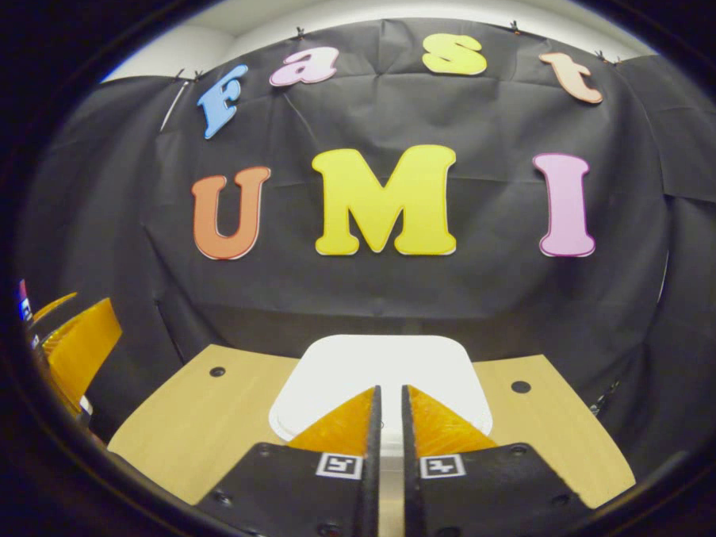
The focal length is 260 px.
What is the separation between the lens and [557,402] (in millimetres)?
379

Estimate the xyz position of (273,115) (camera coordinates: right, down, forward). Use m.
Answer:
(-0.278, -0.524, 0.604)

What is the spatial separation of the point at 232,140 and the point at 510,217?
85.4 cm

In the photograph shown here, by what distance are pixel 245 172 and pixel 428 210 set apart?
544 millimetres

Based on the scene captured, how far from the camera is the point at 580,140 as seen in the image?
0.372 meters

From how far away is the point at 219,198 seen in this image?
27.04 inches

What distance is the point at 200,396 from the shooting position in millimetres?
498

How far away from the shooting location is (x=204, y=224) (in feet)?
2.323

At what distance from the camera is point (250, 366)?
0.666m

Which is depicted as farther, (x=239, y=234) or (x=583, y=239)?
(x=239, y=234)

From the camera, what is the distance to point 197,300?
76.3cm

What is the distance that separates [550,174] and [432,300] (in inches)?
18.55

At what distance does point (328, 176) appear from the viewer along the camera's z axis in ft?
1.967

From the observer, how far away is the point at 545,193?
45.4cm

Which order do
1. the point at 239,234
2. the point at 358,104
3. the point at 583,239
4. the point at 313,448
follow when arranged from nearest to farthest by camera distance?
the point at 313,448
the point at 583,239
the point at 358,104
the point at 239,234

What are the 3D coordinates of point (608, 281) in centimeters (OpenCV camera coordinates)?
(68.2, 3.4, 43.5)

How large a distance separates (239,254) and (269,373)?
396 millimetres

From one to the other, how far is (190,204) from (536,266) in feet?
3.507

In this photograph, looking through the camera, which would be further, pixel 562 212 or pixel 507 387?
pixel 507 387

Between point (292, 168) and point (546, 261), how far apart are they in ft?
2.324

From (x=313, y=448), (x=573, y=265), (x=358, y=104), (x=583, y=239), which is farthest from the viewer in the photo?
(x=358, y=104)

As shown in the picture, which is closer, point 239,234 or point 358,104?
point 358,104

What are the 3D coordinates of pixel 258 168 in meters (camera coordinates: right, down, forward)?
(-0.301, -0.327, 0.645)
